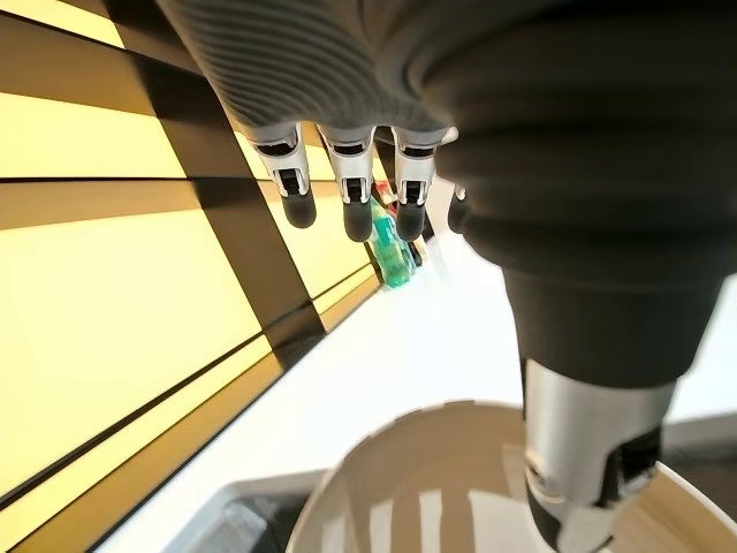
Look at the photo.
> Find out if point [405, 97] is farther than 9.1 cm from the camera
nope
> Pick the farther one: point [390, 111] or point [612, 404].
Point [390, 111] is deeper.
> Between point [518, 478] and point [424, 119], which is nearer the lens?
Point [424, 119].
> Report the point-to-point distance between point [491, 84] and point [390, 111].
About 3.9 cm apart.
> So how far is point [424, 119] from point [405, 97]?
Approximately 1.8 cm.
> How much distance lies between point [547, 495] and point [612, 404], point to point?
2.9 cm
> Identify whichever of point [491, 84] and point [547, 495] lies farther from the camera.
Point [547, 495].
